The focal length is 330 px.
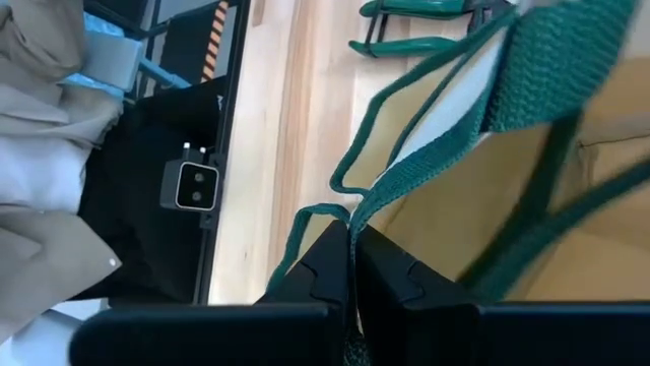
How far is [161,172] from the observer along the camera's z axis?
1.854 ft

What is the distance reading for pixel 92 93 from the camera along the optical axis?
0.649m

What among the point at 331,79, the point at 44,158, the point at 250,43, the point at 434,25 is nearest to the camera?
the point at 434,25

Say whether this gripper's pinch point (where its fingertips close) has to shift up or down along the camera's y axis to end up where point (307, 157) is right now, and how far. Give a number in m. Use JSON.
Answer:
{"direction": "up", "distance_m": 0.039}

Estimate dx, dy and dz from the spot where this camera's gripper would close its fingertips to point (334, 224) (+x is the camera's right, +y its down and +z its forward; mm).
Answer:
(-7, -5, -9)

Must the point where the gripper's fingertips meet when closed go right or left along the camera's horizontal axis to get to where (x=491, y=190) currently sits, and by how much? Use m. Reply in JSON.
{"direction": "right", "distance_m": 0.094}

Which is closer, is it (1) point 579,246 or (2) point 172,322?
(2) point 172,322

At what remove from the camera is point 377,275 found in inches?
2.88

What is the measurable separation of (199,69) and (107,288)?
127.4 cm

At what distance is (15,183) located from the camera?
550 millimetres

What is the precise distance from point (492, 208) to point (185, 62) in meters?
1.856

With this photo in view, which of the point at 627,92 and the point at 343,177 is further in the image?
the point at 343,177

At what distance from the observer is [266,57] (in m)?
0.342

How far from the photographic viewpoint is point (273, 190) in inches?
12.13

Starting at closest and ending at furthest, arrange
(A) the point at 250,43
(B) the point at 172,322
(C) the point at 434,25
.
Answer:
1. (B) the point at 172,322
2. (C) the point at 434,25
3. (A) the point at 250,43

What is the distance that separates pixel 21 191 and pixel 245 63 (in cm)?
49.7

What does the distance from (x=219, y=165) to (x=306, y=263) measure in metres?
0.289

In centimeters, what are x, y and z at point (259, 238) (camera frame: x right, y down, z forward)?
(-5.9, 5.4, 30.7)

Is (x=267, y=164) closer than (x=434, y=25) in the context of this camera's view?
No

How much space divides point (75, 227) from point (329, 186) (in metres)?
0.551

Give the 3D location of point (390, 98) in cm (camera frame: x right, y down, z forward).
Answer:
(5.3, -6.4, 26.0)

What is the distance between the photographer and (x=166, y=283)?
447 millimetres

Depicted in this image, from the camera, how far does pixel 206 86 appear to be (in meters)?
0.714

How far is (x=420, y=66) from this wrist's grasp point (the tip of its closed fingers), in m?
0.177

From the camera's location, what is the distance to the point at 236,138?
1.129 feet

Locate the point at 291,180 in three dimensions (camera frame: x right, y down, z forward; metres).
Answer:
(-0.028, 0.000, 0.299)

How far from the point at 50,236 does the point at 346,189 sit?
59.1 centimetres
